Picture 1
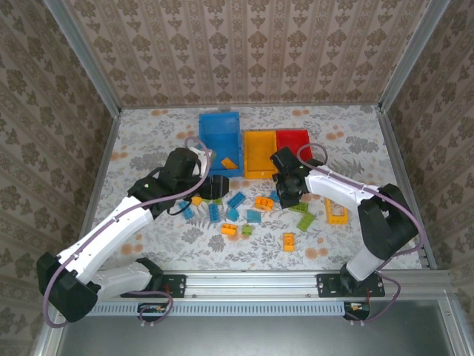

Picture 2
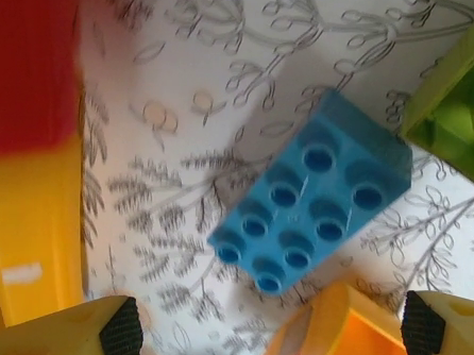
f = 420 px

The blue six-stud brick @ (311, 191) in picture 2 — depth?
11.5 cm

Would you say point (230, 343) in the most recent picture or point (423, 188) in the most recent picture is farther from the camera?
Point (230, 343) in the most recent picture

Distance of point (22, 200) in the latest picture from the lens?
13.3 cm

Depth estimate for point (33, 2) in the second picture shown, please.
9.9 cm

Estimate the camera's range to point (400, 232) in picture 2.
13.3 cm

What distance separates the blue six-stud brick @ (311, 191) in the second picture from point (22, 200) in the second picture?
8.9 cm

